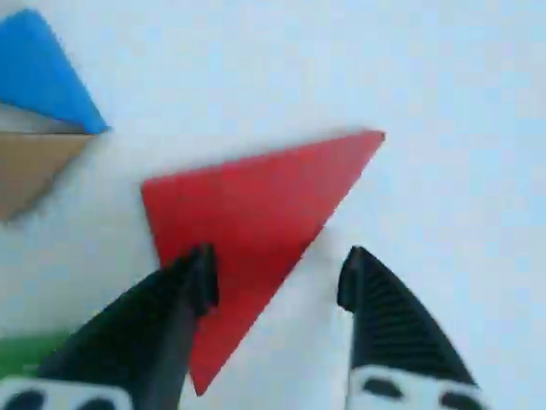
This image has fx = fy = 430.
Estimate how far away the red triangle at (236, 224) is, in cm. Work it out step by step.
Real size ~ 4.6 cm
Endpoints: (169, 175), (294, 266)
Size in pixels = sqrt((294 - 169)**2 + (266 - 175)**2) = 155 px
Distance = focal length * real size / size in pixels = 430 * 4.6 / 155 = 12.8 cm
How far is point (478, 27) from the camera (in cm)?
11.4
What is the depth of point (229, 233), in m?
0.125
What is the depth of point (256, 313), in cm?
13.3
